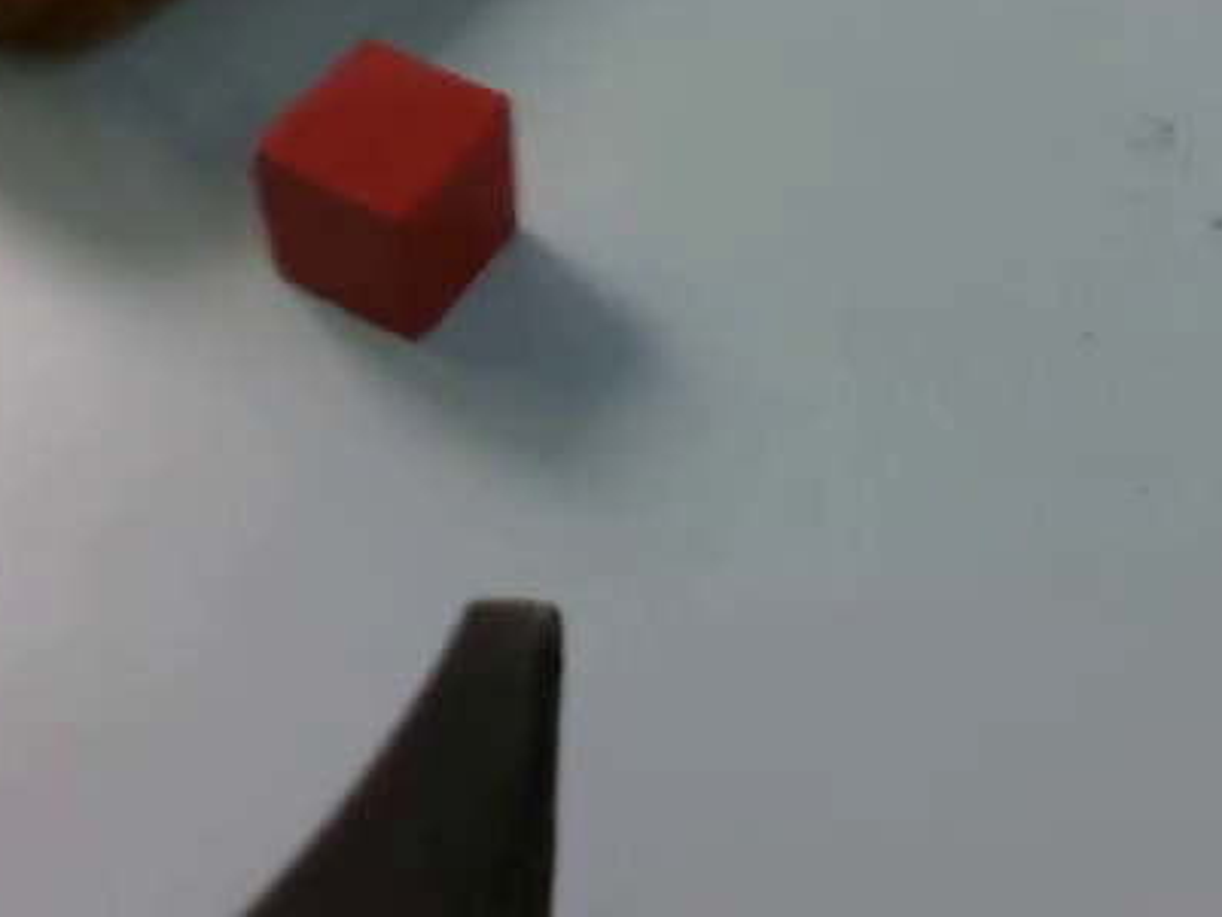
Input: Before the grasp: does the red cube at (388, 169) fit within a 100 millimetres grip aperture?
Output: yep
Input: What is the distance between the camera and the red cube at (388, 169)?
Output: 47.8 centimetres
